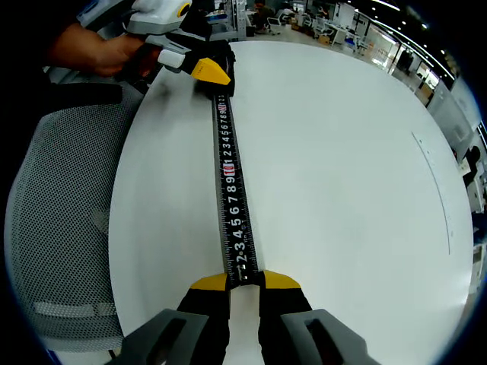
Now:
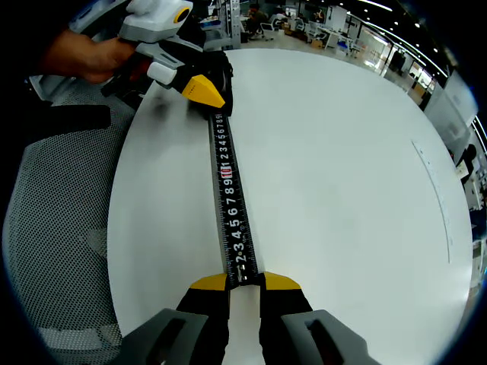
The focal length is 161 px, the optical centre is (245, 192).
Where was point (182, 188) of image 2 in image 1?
[184, 160]
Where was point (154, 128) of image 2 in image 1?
[160, 111]
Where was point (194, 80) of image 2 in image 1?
[201, 62]
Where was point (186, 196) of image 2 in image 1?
[187, 167]
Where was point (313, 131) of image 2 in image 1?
[312, 115]
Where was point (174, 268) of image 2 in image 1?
[170, 235]
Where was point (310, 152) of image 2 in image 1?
[308, 133]
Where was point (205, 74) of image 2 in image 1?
[211, 58]
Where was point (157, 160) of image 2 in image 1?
[162, 137]
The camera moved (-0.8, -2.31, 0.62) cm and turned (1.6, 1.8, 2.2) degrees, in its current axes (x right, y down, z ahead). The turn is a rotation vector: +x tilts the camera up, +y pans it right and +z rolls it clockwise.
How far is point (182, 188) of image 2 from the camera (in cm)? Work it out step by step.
Same point in image 1: (184, 160)
Lens distortion: too large to triangulate
Estimated depth ≈ 15.4 cm
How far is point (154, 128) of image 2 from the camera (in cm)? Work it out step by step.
Same point in image 1: (160, 111)
Lens distortion: too large to triangulate
Estimated depth ≈ 19.0 cm
